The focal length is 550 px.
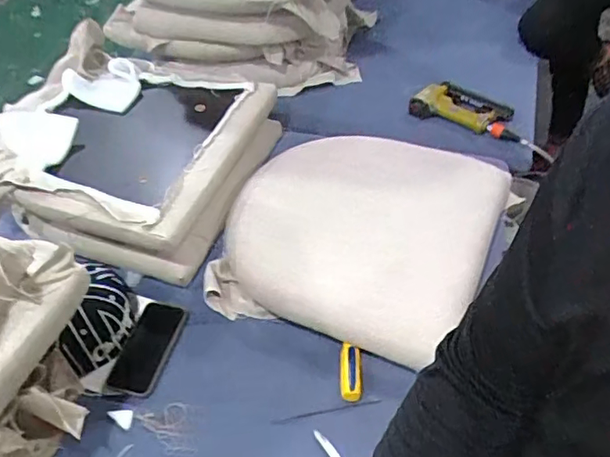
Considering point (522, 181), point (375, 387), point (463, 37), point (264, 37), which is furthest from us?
point (463, 37)

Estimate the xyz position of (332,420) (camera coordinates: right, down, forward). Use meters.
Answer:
(0.040, 0.280, 0.799)

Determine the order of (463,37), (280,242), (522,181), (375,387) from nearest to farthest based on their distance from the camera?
(375,387)
(280,242)
(522,181)
(463,37)

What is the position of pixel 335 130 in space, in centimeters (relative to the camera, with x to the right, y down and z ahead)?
(7.4, -23.5, 131.2)

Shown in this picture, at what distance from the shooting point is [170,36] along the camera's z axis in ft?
4.18

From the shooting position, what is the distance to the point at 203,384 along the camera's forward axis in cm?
86.2

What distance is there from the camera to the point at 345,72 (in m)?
1.24

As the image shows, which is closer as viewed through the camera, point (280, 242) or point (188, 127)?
point (280, 242)

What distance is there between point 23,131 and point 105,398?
60.1 cm

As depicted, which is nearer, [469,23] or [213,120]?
[213,120]

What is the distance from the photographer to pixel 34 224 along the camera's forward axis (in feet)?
3.63

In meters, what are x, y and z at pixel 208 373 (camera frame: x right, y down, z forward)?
(-0.154, 0.232, 0.876)

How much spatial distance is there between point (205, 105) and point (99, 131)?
0.695 feet

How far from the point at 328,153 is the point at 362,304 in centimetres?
31.7

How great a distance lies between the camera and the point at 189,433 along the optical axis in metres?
0.81

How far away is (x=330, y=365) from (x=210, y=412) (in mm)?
195

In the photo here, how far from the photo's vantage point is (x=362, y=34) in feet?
4.48

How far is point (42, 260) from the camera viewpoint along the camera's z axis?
0.65 meters

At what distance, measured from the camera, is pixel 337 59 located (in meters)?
1.30

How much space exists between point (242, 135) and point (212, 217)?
0.18m

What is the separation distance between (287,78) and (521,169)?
559mm

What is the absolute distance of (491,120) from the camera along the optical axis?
3.733 ft

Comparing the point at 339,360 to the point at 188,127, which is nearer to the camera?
the point at 339,360
